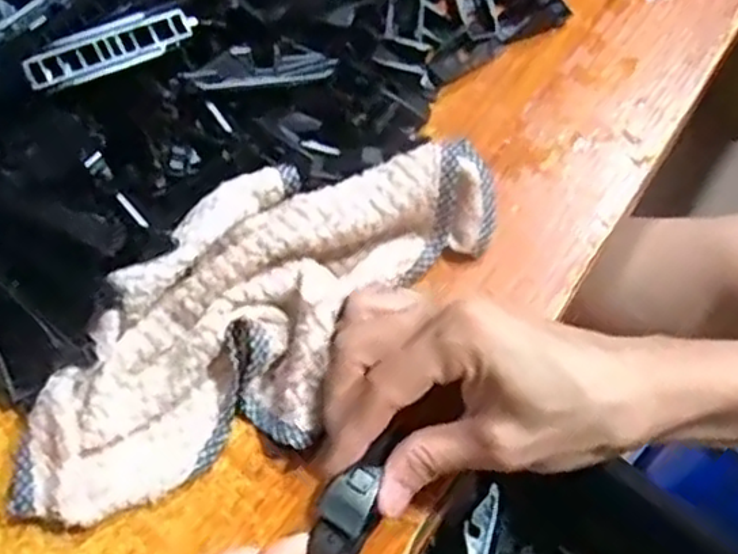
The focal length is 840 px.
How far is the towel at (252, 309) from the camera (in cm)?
34.9
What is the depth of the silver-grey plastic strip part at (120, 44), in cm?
36.4
